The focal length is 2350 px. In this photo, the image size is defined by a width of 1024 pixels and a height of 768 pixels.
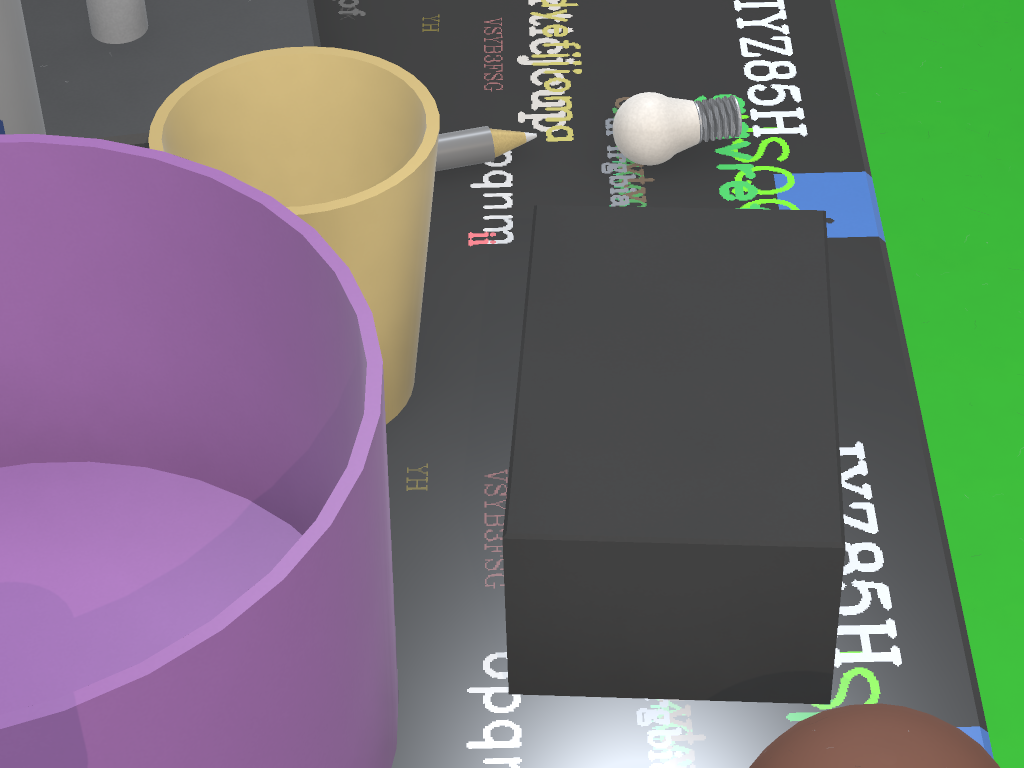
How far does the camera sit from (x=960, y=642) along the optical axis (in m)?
0.51

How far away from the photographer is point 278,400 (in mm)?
515

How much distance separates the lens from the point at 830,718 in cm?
43.1

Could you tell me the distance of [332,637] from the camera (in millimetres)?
427

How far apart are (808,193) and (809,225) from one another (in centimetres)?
9.2

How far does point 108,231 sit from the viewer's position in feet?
1.68

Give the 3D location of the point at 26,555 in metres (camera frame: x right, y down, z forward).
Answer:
(-0.111, 0.039, 0.534)

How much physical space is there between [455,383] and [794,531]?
0.441 feet

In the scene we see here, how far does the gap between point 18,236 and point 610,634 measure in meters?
0.16

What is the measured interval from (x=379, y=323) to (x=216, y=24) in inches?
6.80

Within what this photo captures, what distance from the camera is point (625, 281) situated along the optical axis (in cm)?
53.1

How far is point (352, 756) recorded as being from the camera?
455mm

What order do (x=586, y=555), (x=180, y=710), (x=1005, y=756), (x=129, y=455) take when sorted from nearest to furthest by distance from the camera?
(x=180, y=710), (x=586, y=555), (x=129, y=455), (x=1005, y=756)

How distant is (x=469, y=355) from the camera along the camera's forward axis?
0.59m

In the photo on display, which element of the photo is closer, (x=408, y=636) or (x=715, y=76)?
(x=408, y=636)

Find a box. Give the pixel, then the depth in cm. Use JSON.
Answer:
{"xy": [675, 458], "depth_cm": 48.7}

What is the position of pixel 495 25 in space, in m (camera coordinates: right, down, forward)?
(-0.005, -0.107, 0.702)

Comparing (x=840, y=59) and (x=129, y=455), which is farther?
(x=840, y=59)
